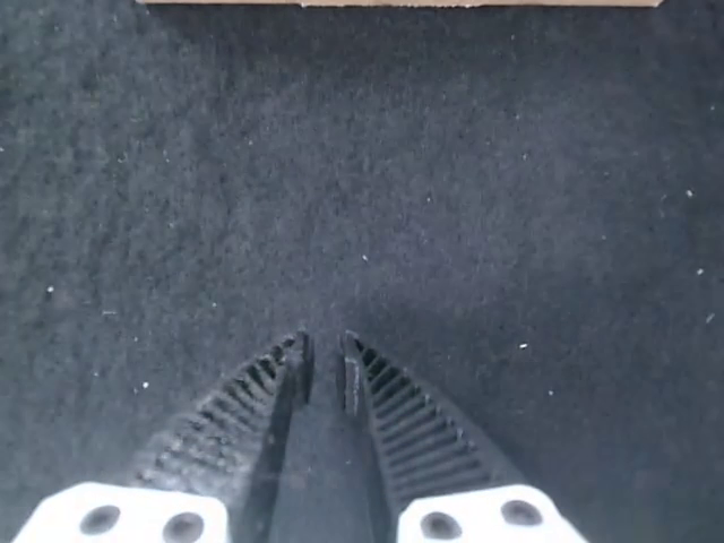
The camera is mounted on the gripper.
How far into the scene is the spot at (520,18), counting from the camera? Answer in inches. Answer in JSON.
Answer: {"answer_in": 6.2}
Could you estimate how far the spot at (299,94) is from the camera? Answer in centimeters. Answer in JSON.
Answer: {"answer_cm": 15.7}
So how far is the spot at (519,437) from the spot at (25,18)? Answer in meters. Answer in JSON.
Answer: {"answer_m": 0.198}
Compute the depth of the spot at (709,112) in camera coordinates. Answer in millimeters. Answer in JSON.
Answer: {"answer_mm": 154}
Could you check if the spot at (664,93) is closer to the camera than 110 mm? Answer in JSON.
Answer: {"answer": false}
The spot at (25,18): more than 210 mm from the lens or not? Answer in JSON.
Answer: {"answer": false}
